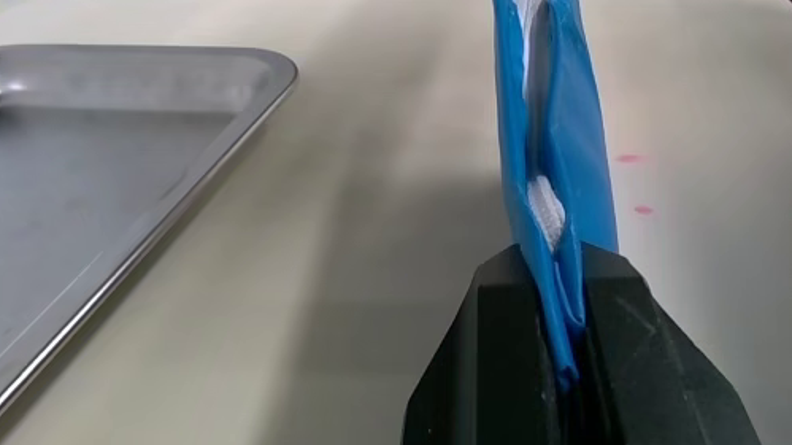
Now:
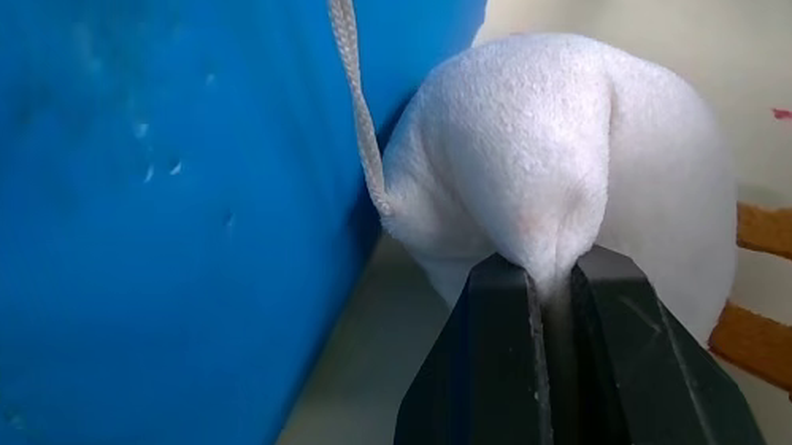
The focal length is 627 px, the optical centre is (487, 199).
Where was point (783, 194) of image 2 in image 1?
out of view
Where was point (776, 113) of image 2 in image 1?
out of view
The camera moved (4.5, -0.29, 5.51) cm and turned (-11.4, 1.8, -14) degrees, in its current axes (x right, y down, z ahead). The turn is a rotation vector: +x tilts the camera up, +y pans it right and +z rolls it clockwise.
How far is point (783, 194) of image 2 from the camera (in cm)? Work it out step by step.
In image 1: out of view, so can't triangulate
Depth by eye ≈ 15.8 cm
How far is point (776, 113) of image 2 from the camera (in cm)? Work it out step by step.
In image 1: out of view, so can't triangulate
Depth by eye ≈ 18.4 cm
